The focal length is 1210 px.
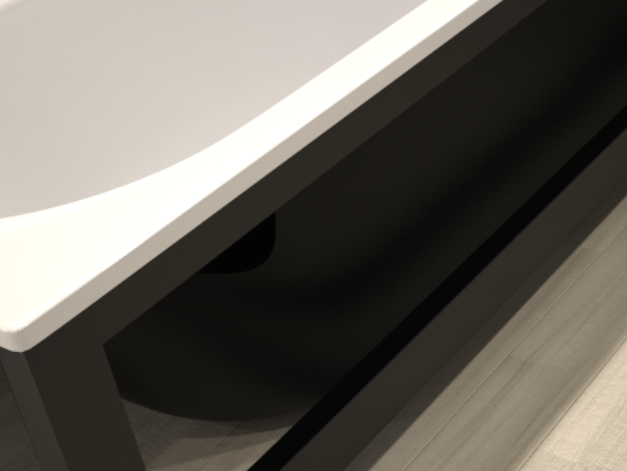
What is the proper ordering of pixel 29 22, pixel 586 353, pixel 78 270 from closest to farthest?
pixel 78 270
pixel 586 353
pixel 29 22

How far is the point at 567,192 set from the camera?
209 centimetres

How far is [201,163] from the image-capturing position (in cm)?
147

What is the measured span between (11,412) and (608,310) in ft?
3.62

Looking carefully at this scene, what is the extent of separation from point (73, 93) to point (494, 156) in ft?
2.74

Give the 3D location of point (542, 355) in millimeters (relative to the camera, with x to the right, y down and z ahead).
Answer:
(392, 202, 2110)

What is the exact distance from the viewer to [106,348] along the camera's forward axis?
68.9 inches

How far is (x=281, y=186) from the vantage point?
1528 mm

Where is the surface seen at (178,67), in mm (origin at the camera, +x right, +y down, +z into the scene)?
(-283, -351, 2526)

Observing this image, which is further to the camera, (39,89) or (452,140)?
(39,89)

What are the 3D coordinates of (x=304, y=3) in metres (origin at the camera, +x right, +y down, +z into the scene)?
(-0.02, -0.54, 2.77)

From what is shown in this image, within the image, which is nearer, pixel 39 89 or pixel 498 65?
pixel 498 65

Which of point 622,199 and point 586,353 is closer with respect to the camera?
point 586,353

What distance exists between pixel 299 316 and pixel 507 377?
1.51 ft

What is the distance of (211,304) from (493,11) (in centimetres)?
61

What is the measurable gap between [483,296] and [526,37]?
1.49 feet

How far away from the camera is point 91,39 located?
236 cm

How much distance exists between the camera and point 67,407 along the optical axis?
4.36 feet

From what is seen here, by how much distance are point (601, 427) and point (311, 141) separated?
72 cm

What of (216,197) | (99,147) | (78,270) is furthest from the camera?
(99,147)

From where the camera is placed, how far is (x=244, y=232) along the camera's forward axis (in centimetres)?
149

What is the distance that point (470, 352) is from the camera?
2.16 metres

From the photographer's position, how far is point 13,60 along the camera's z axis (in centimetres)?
224
